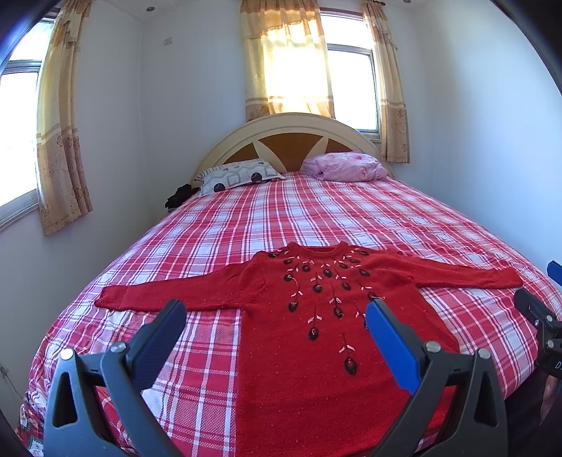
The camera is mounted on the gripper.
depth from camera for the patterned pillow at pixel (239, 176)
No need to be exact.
144 cm
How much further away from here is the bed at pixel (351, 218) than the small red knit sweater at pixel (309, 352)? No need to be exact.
50 cm
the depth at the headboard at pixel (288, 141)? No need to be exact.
174 cm
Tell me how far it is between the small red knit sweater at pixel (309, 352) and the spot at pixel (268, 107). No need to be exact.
191 cm
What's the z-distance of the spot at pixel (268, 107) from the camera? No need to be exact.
164 cm
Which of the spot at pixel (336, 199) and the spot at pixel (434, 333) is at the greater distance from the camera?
the spot at pixel (336, 199)
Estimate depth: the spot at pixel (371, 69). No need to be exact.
146 cm
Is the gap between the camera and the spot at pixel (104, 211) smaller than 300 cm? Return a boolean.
true
